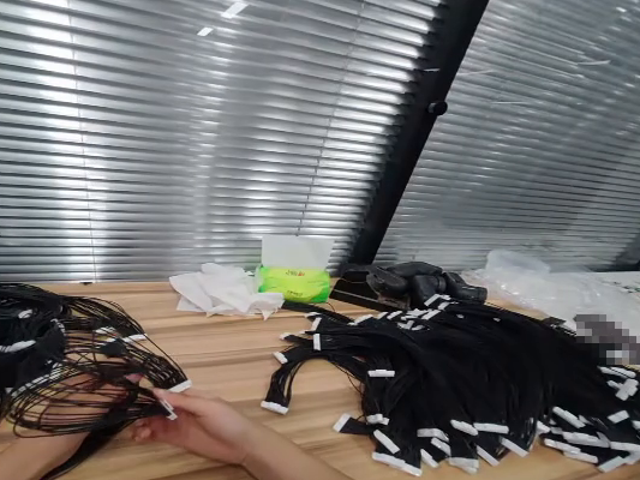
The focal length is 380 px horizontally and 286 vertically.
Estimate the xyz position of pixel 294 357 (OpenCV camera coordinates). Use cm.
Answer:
(-3.6, 21.7, 50.2)

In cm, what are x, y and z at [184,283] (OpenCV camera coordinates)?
(-22.5, 9.6, 59.2)

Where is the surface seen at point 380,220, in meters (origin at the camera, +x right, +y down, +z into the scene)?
(0.119, -0.049, 0.808)

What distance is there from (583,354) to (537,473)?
0.21 m

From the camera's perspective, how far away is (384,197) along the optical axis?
0.78m

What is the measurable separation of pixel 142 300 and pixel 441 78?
689mm

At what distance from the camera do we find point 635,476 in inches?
16.87

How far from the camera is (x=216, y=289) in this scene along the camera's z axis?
0.59 metres

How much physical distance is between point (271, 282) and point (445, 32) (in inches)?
23.06

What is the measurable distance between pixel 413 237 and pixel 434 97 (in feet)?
2.06

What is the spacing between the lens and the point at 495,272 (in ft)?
3.11

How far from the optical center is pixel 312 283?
69.1 cm

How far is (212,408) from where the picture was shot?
1.004 ft

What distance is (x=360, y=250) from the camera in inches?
33.89

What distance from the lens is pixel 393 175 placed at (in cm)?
76.7

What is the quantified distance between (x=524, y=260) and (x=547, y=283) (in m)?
0.09

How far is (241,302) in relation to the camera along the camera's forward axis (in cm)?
58.5
